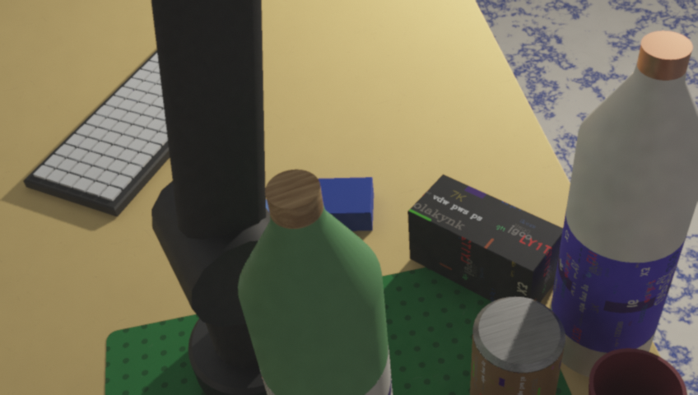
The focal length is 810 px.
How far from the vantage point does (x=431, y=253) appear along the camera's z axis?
30.13 inches

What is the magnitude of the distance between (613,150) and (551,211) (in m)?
0.305

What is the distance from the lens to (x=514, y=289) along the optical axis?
717 mm

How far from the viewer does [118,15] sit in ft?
3.814

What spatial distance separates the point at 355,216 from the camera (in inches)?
32.04

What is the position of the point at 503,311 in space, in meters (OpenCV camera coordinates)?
(0.114, 0.084, 0.596)

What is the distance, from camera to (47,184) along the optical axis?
2.948 ft

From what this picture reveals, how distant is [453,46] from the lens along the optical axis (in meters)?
1.041

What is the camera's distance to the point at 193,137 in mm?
512

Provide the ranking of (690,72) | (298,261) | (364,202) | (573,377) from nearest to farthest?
(298,261)
(573,377)
(364,202)
(690,72)

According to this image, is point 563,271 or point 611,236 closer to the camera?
point 611,236

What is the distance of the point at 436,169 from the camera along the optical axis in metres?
0.884

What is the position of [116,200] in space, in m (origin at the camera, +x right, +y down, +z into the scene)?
(-0.251, 0.003, 0.872)

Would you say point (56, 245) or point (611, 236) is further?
point (56, 245)

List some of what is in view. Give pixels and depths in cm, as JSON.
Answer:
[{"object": "block", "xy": [350, 201], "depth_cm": 82.3}, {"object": "keyboard", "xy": [111, 148], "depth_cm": 92.9}, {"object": "box", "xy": [483, 242], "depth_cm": 71.3}, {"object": "bottle", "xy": [314, 299], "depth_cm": 45.2}]

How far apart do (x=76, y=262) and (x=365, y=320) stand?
463 mm

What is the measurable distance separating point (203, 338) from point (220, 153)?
0.246 metres

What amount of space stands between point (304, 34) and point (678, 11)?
6.047ft
